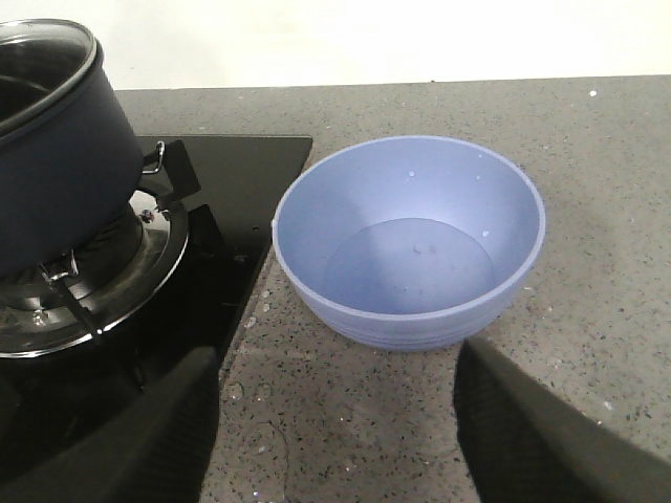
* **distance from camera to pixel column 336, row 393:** 0.290 m
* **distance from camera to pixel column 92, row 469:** 0.068 m
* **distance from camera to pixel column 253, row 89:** 0.564 m
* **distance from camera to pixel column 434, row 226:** 0.336 m
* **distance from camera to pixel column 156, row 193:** 0.416 m
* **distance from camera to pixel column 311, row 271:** 0.318 m
